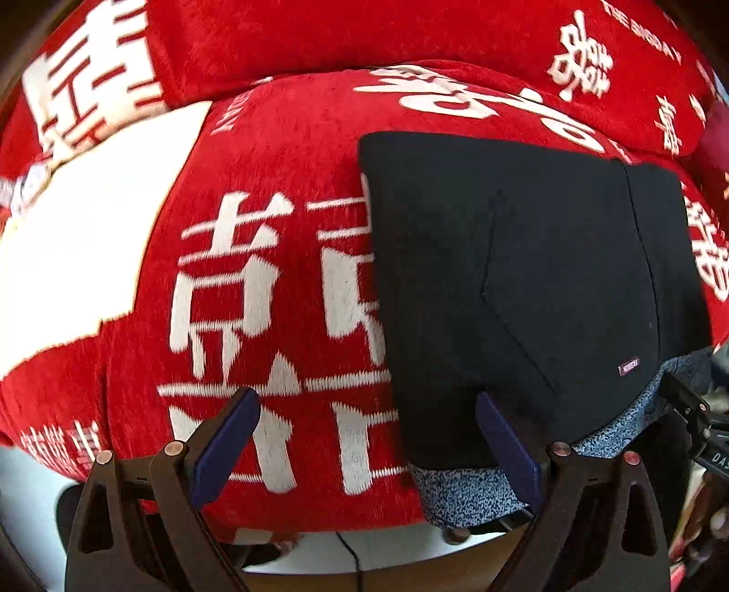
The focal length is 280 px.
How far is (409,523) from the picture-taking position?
0.144m

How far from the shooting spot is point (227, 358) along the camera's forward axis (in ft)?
0.487

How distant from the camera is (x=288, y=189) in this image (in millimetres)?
187

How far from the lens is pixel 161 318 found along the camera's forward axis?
157mm

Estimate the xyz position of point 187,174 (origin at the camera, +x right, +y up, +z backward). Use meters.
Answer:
(-0.176, 0.133, -0.215)

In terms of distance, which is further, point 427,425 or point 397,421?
point 397,421

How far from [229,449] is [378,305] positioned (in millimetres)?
106

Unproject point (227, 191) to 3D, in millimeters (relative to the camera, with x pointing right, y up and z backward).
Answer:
(-111, 94, -192)

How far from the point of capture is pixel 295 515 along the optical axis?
0.467 ft

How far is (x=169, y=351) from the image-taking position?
0.150m

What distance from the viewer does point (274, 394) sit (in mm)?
145

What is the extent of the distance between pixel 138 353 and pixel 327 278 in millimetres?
149

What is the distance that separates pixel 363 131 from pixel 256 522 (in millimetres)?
325

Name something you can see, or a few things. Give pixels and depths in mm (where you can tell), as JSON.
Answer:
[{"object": "red blanket", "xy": [282, 151], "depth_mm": 209}, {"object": "matching red cushion", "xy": [365, 41]}, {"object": "cable", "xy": [352, 553]}, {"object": "black pants", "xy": [523, 282]}]

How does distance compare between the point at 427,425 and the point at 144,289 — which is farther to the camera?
the point at 144,289

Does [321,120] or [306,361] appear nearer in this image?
[306,361]

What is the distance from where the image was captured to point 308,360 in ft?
0.489

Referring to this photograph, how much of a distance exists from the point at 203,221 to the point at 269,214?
56mm
